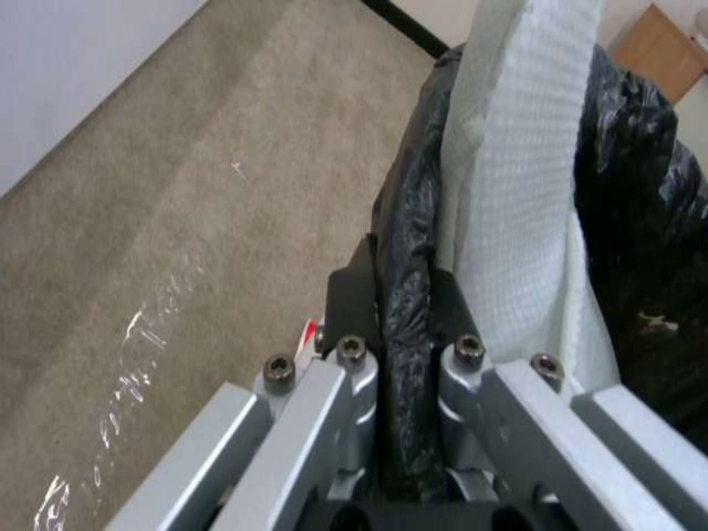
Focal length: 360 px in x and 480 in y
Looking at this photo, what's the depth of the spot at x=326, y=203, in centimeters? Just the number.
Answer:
70.6
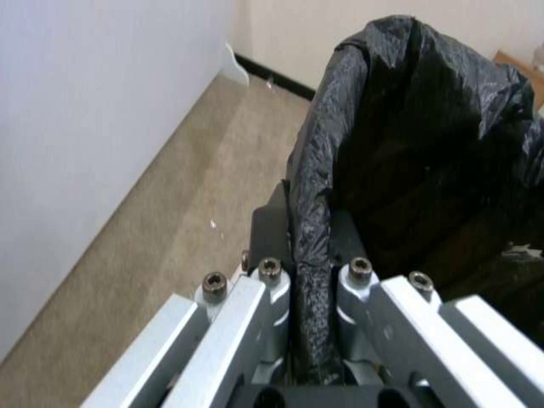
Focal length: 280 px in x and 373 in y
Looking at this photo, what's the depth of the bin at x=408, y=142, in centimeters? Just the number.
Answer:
15.8
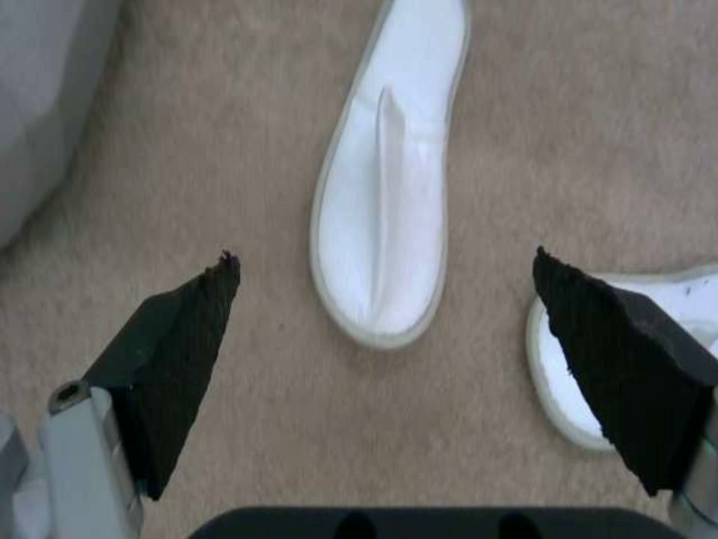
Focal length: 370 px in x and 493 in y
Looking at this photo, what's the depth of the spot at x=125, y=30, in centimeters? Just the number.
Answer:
30.5
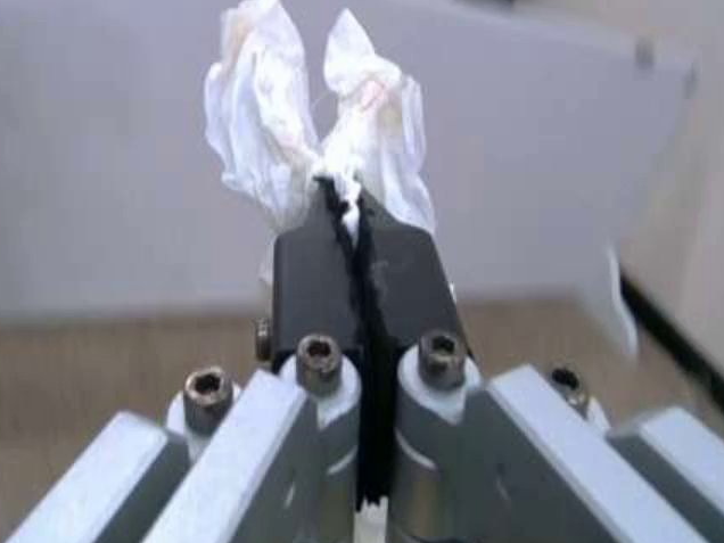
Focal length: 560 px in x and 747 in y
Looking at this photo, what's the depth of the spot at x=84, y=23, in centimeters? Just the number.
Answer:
53.3
